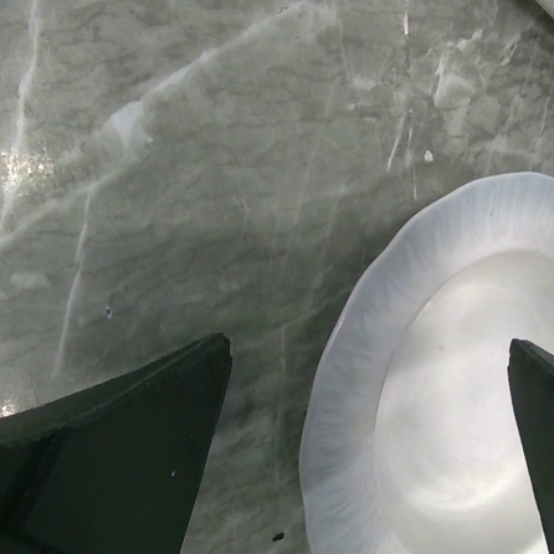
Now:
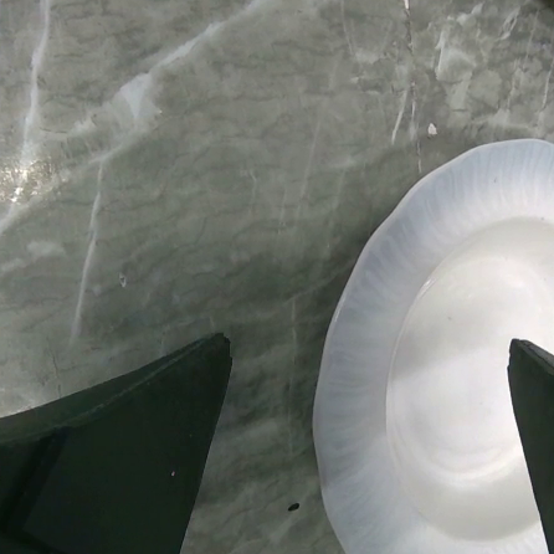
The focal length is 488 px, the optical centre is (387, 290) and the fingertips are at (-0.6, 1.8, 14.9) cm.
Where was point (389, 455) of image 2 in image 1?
[375, 480]
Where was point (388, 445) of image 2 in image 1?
[374, 472]
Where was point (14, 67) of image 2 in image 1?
[0, 95]
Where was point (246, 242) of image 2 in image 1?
[236, 272]
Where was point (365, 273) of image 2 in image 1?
[361, 300]
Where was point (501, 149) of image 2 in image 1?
[499, 182]
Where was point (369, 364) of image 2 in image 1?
[360, 389]
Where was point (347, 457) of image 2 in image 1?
[333, 479]
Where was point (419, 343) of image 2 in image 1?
[410, 371]
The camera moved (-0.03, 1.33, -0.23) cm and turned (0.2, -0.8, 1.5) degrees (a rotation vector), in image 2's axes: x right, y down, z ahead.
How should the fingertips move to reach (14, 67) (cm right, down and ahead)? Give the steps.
In image 1: (0, 95)
Lens distortion: small
With the camera's turn undone = (0, 95) rotated by (-0.2, 0.8, -1.5) degrees = (7, 109)
Shift in y = 109 - 67 = 42 px
Pixels from centre = 109 - 290 = -181 px
Depth = (focal length * move down - pixels from centre * move ahead) / shift = (488 * 1.33 - (-181) * (-0.23)) / 42 = (649.04 - 41.63) / 42 = 607.41 / 42 = 14.5 cm
Right of the camera = (x - centre x) * depth / focal length = (14 - 387) * 14.5 / 488 = -11.1 cm
Down from the camera = (y - centre y) * depth / focal length = (67 - 290) * 14.5 / 488 = -6.6 cm
From the fingertips = (right, down, depth) - fingertips = (-11.1, -6.6, 14.5) - (-0.6, 1.8, 14.9) = (-10.5, -8.4, -0.4) cm
Between the fingers? no
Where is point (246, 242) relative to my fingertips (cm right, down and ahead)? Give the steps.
In image 1: (236, 272)
Lens distortion: small
With the camera's turn undone = (236, 272) rotated by (-0.2, 0.8, -1.5) degrees = (243, 278)
Shift in y = 278 - 242 = 36 px
Pixels from centre = 278 - 290 = -12 px
Depth = (focal length * move down - pixels from centre * move ahead) / shift = (488 * 1.33 - (-12) * (-0.23)) / 36 = (649.04 - 2.76) / 36 = 646.28 / 36 = 18.0 cm
Right of the camera = (x - centre x) * depth / focal length = (246 - 387) * 18.0 / 488 = -5.2 cm
Down from the camera = (y - centre y) * depth / focal length = (242 - 290) * 18.0 / 488 = -1.8 cm
From the fingertips = (right, down, depth) - fingertips = (-5.2, -1.8, 18.0) - (-0.6, 1.8, 14.9) = (-4.6, -3.6, 3.1) cm
Between the fingers? no
